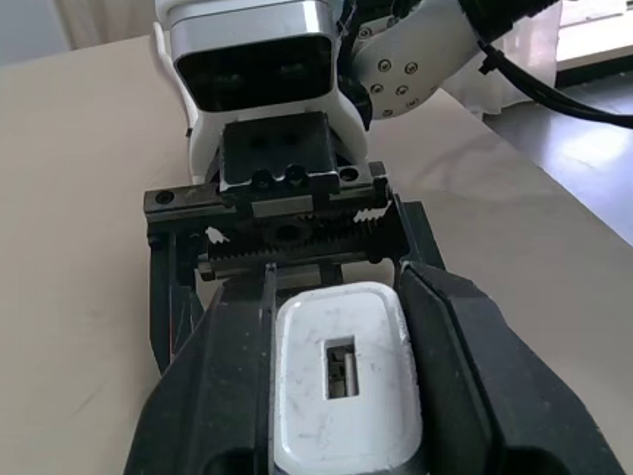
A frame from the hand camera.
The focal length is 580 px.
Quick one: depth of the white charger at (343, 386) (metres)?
0.086m
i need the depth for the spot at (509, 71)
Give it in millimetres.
291mm
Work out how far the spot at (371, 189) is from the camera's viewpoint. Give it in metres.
0.185m
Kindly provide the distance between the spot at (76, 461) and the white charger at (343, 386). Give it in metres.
0.130m
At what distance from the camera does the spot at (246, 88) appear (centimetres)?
16.0cm
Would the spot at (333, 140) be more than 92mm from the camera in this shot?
Yes
